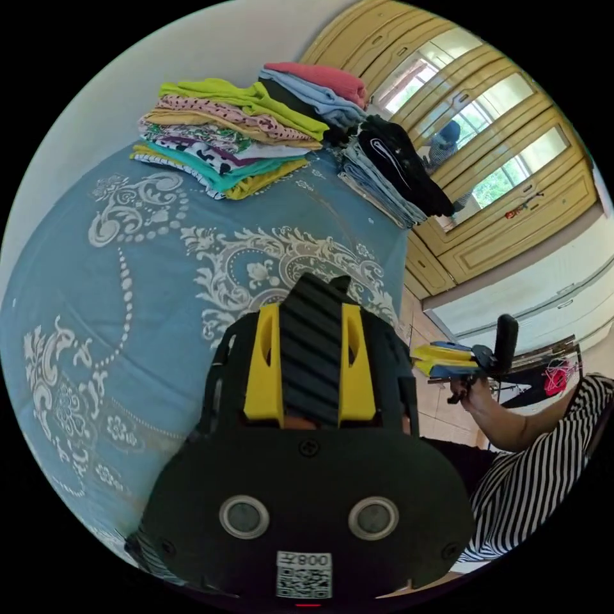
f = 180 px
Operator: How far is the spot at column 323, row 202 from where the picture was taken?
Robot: The depth is 39.7 cm.
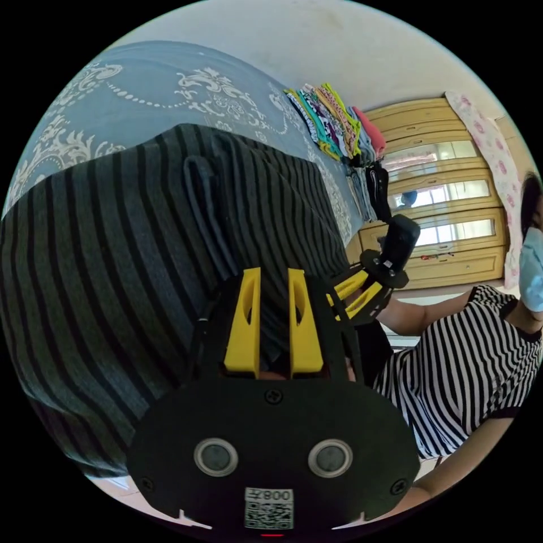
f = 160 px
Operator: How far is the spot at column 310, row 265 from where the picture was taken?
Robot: The depth is 26.1 cm.
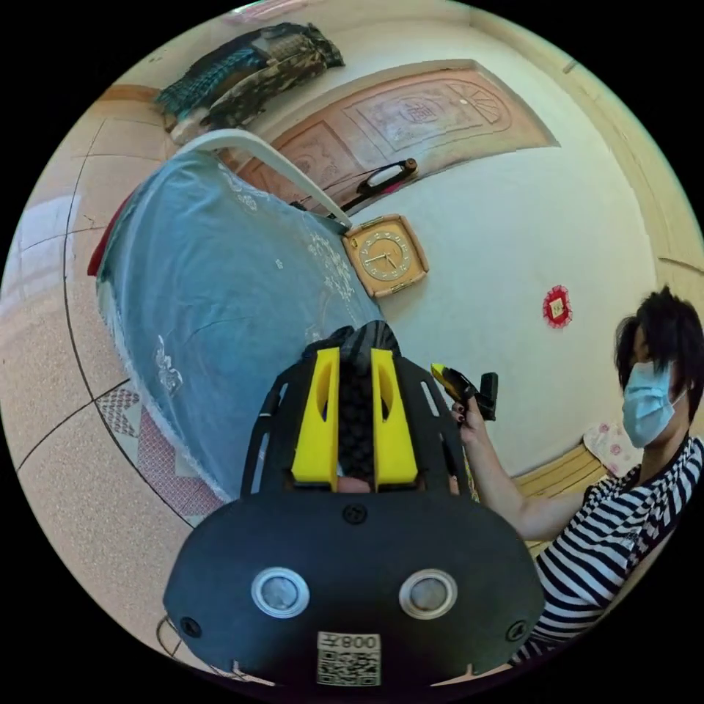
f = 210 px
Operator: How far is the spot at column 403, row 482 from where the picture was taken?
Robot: The depth is 6.2 cm.
